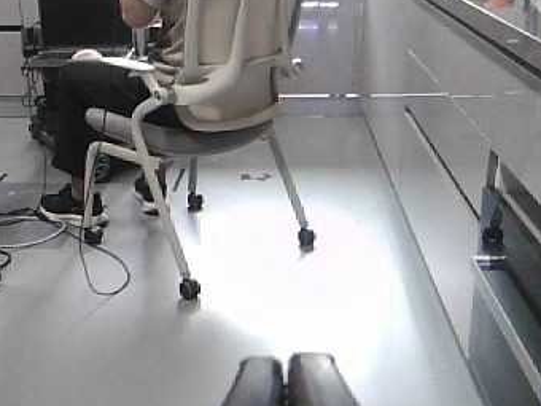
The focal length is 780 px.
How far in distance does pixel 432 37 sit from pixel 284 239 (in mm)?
871

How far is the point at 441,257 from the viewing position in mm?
2012

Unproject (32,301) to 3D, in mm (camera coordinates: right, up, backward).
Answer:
(-654, -272, -2180)

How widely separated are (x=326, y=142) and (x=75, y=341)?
182.6 centimetres

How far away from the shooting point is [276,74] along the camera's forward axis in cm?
225.8

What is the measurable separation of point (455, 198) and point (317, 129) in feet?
6.455

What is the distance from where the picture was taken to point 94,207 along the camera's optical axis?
8.723 ft

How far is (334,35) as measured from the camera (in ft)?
12.668

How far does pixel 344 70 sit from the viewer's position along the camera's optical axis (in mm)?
3932

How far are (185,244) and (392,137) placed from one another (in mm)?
863

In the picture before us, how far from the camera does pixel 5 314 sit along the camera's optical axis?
6.934 feet

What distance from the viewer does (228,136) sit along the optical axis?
219.7 centimetres

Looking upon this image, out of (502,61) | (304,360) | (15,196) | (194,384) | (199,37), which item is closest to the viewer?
(304,360)

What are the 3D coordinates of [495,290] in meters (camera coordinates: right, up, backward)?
(0.396, -0.154, -1.379)

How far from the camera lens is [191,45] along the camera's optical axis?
200.2 centimetres

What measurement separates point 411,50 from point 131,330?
3.652ft

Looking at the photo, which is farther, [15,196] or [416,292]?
[15,196]

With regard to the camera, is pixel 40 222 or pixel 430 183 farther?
pixel 40 222

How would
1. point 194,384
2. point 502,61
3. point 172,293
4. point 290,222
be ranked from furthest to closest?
point 290,222, point 172,293, point 194,384, point 502,61

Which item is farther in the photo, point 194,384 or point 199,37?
point 199,37

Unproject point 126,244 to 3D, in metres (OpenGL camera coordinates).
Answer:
(-0.462, -0.133, -2.533)

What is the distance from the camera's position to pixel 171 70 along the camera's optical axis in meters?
2.095

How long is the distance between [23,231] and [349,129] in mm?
1669
